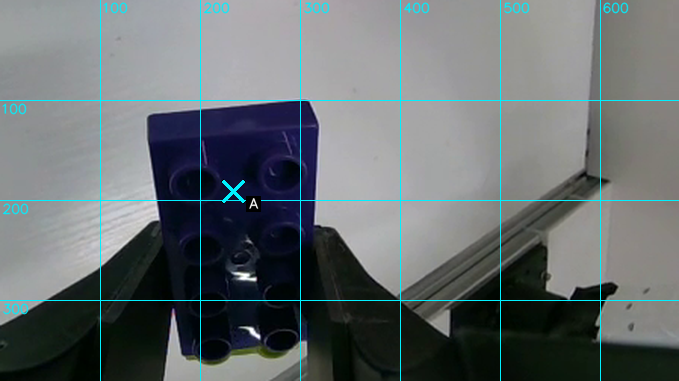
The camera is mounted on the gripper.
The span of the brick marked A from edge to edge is 31 millimeters.
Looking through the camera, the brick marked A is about 115 millimeters away.
